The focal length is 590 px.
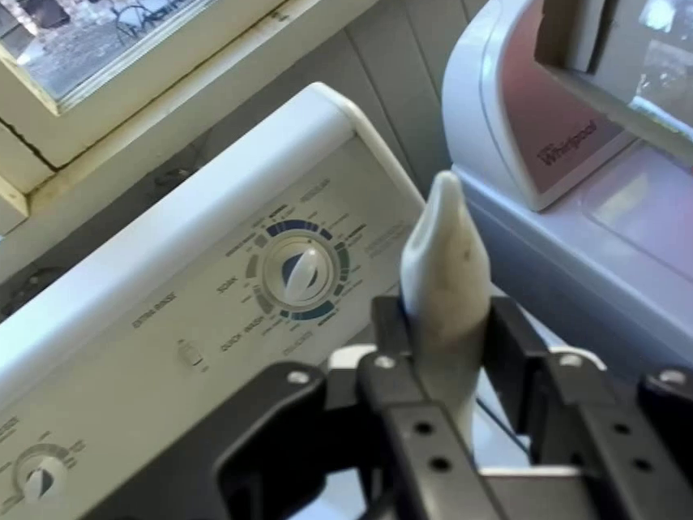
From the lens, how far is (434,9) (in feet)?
2.68

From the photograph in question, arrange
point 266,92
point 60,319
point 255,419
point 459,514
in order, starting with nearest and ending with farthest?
point 459,514 → point 255,419 → point 60,319 → point 266,92

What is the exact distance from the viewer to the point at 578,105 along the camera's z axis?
57.0 centimetres

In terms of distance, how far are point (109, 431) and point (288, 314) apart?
7.34 inches

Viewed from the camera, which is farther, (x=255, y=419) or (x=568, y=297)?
(x=568, y=297)

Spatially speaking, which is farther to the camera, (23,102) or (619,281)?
(23,102)

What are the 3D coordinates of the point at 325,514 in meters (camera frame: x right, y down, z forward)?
(-0.017, 0.207, 0.479)

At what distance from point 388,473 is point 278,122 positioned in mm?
474

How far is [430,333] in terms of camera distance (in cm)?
15.8

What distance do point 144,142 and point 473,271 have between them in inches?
23.28

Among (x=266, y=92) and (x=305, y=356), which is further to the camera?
(x=266, y=92)

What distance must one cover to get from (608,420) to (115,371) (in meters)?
0.48

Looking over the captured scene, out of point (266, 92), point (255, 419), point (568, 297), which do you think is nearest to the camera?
point (255, 419)

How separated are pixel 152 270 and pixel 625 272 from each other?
404 mm

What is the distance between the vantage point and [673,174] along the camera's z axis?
0.56 m

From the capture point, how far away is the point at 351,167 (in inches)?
20.91

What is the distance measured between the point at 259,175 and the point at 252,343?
0.15 metres

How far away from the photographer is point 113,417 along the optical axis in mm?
512

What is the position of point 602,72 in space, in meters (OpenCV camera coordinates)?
(0.195, -0.143, 0.461)

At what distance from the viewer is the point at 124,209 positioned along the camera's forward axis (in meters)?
0.71

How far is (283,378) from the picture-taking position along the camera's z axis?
118 millimetres

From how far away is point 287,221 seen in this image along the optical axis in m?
0.53

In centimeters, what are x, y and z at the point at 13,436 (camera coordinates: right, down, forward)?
(-28.4, 15.1, 49.9)
